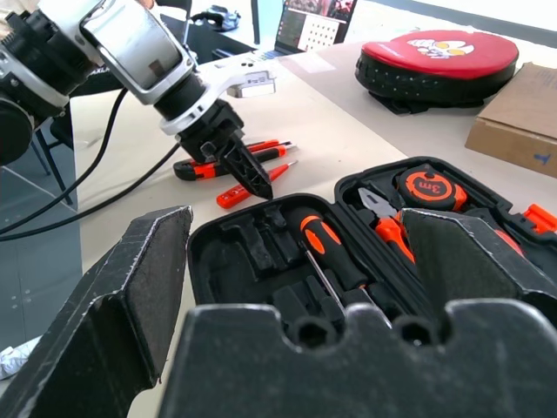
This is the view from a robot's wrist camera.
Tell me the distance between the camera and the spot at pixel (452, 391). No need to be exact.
around 4 centimetres
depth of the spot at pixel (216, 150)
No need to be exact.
around 32 centimetres
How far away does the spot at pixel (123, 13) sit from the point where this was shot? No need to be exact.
around 25 centimetres
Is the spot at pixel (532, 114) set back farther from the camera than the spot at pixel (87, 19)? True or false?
true
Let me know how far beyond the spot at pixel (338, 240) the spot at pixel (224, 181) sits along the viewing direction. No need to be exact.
around 11 centimetres
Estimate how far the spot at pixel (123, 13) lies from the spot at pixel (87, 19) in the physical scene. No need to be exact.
around 3 centimetres
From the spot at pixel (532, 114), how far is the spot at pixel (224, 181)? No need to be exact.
around 38 centimetres
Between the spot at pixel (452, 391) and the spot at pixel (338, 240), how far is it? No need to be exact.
around 26 centimetres
